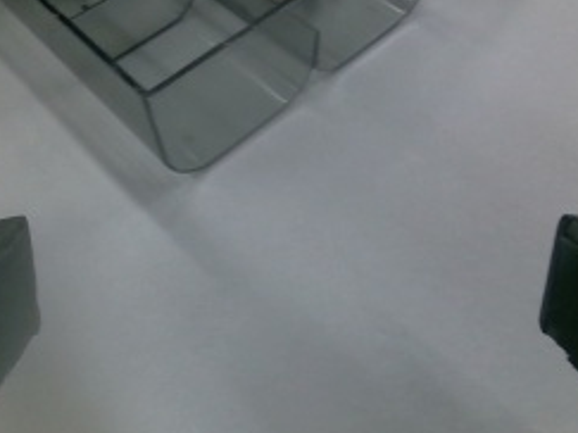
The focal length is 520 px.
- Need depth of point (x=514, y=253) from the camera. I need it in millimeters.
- ~152mm
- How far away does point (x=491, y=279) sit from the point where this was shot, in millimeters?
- ~148mm
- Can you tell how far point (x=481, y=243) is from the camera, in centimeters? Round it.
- ~15cm
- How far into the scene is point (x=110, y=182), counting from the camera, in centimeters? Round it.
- ~16cm
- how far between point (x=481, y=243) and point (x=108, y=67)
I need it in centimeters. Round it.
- ~11cm
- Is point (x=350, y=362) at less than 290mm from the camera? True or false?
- true
